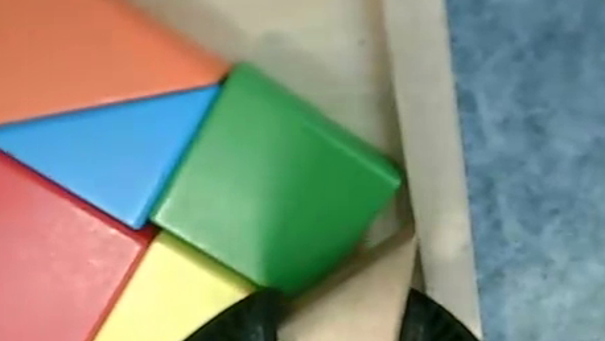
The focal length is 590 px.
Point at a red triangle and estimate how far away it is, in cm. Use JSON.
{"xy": [35, 265], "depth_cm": 12.3}
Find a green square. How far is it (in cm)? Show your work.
Position in the image: (275, 190)
Endpoints: (195, 140), (360, 238)
Size in pixels = sqrt((360 - 195)^2 + (238 - 140)^2) = 192 px
Real size: about 3.6 cm
Distance from the camera = focal length * real size / size in pixels = 590 * 3.6 / 192 = 11.1 cm
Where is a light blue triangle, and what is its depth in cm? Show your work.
Position in the image: (114, 155)
Endpoints: (97, 107), (118, 218)
Size in pixels = sqrt((118 - 97)^2 + (218 - 107)^2) = 113 px
Real size: about 2.2 cm
Distance from the camera = focal length * real size / size in pixels = 590 * 2.2 / 113 = 11.5 cm
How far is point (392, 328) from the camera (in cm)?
11.0
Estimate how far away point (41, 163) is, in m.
0.11
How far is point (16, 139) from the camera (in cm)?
11.1
